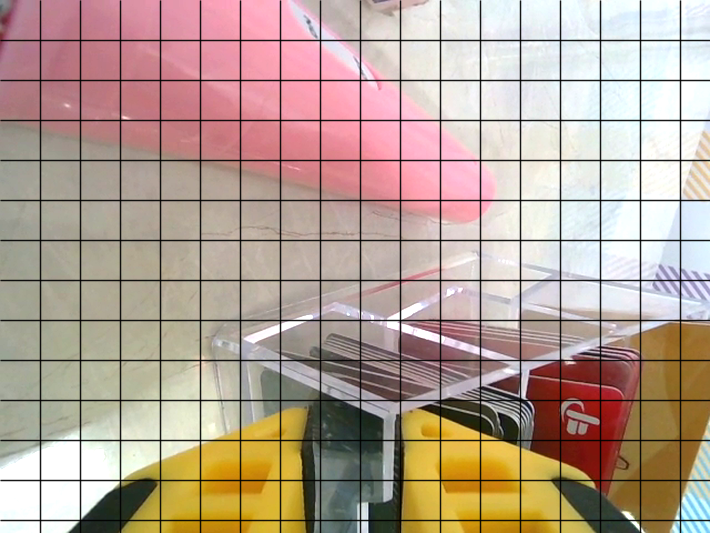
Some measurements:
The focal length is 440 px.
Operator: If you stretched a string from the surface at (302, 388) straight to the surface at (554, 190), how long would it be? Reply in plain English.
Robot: As the crow flies, the surface at (302, 388) to the surface at (554, 190) is 7.6 in.
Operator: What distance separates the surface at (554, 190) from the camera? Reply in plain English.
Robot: From the look of it, the surface at (554, 190) is 9.1 in from the camera.
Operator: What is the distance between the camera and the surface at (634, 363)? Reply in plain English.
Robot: The estimated depth of the surface at (634, 363) from the camera is 4.4 in.
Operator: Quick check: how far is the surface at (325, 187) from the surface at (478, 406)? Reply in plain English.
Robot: Measured point to point, the surface at (325, 187) and the surface at (478, 406) are 2.4 in apart.
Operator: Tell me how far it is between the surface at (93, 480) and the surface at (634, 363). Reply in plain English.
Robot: A string stretched from the surface at (93, 480) to the surface at (634, 363) would measure 5.2 in.
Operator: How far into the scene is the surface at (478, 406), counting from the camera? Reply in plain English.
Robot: The camera sees the surface at (478, 406) at a depth of 3.9 in.
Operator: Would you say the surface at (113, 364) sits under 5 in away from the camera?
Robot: Yes
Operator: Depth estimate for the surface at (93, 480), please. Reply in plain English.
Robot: The distance between the lens and the surface at (93, 480) is 3.7 in.
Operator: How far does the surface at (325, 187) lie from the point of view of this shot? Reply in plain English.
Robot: The range from the camera to the surface at (325, 187) is 3.8 in.
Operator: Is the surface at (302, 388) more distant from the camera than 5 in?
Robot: No
